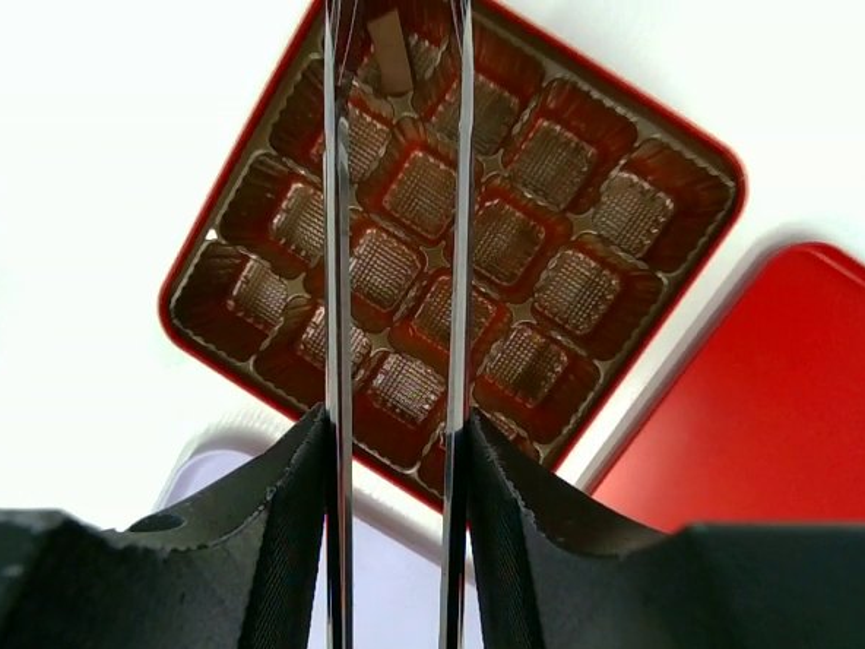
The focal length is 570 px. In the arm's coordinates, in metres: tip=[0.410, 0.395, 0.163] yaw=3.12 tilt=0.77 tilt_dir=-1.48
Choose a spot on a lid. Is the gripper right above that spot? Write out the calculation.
Lid: at (760, 431)
Spot straight below the gripper: (430, 357)
Offset right in the picture ≈ 0.162 m
Offset up in the picture ≈ -0.036 m
Picture right, in the arm's axes = (cos(yaw), sin(yaw)) = (cos(3.12), sin(3.12)) = (-1.000, 0.022)
Picture up, in the arm's axes = (-sin(yaw), cos(yaw)) = (-0.022, -1.000)
Move = offset right × picture right + offset up × picture up = 0.162 × (-1.000, 0.022) + (-0.036) × (-0.022, -1.000) = (-0.161, 0.040) m
Target = tip + move = (0.410, 0.395) + (-0.161, 0.040) = (0.249, 0.435) m
Distance to move = √((-0.161)² + 0.040²) = 0.166 m
Lined up (within 0.02 m)? 0.166 ≥ 0.02, so no
